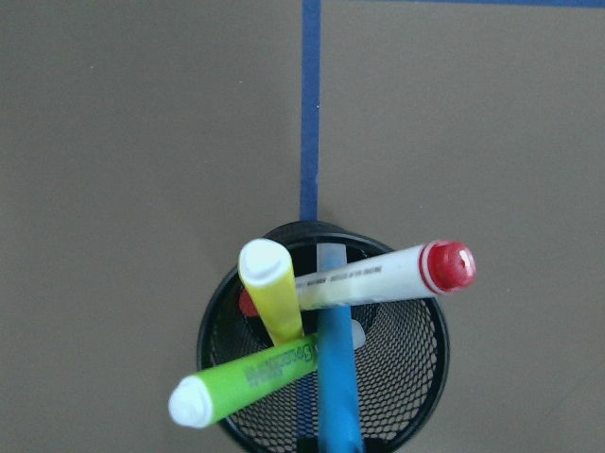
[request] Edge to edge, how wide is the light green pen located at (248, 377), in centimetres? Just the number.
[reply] 1.4
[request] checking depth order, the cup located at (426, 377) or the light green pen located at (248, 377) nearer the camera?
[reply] light green pen
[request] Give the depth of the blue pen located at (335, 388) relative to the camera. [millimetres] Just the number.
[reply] 155
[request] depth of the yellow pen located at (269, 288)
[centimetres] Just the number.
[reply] 13.0
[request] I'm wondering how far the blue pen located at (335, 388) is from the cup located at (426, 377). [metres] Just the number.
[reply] 0.044
